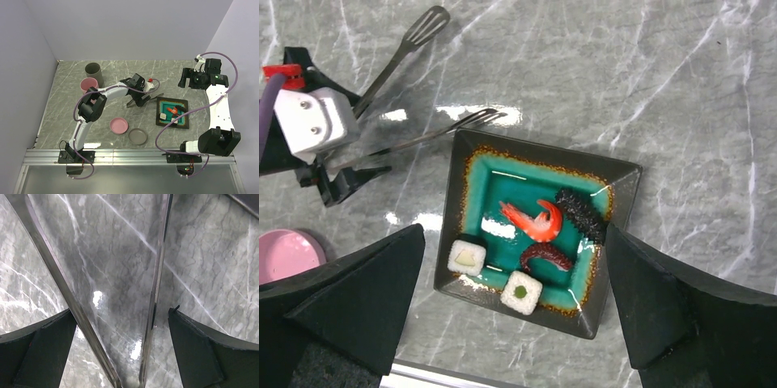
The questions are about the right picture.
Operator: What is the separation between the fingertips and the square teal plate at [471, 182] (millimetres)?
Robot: 235 mm
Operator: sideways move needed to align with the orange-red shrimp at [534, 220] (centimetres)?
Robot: 1.6 cm right
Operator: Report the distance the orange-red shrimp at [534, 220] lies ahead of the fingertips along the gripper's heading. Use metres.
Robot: 0.126 m
